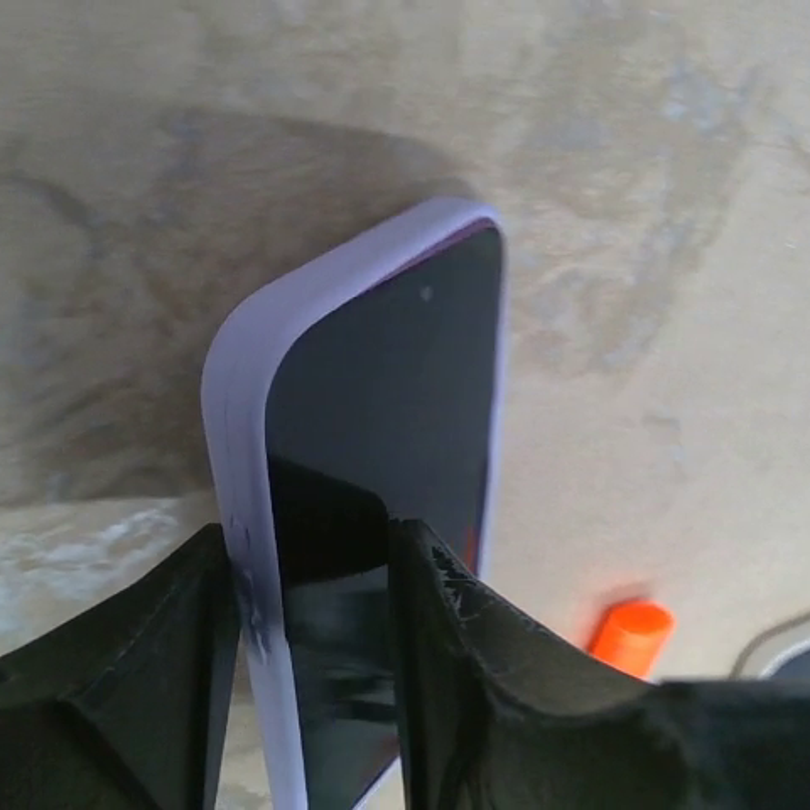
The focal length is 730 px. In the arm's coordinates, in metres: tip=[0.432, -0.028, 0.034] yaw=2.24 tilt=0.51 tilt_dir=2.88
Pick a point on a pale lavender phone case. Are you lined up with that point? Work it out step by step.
Pale lavender phone case: at (302, 296)
Where the gripper would land: (318, 534)
Error right in the picture ≈ -0.001 m
Error up in the picture ≈ 0.050 m
Picture right, in the arm's axes = (cos(yaw), sin(yaw)) = (cos(2.24), sin(2.24)) = (-0.620, 0.784)
Picture up, in the arm's axes = (-sin(yaw), cos(yaw)) = (-0.784, -0.620)
Move = error right × picture right + error up × picture up = -0.001 × (-0.620, 0.784) + 0.050 × (-0.784, -0.620) = (-0.039, -0.032) m
Target = tip + move = (0.432, -0.028) + (-0.039, -0.032) = (0.393, -0.060) m
Length of the move = √((-0.039)² + (-0.032)²) = 0.050 m
Lined up (within 0.02 m)? 0.050 ≥ 0.02, so no
